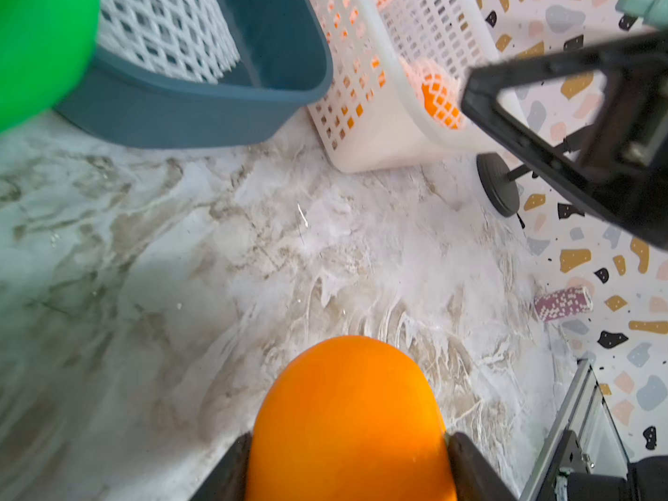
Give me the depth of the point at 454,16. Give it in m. 0.369 m
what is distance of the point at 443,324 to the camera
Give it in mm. 312 mm
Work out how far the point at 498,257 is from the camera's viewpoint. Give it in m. 0.450 m
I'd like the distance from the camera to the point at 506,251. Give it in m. 0.480 m
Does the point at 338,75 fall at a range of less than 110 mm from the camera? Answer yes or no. no
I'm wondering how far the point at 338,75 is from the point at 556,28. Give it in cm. 53.3 cm
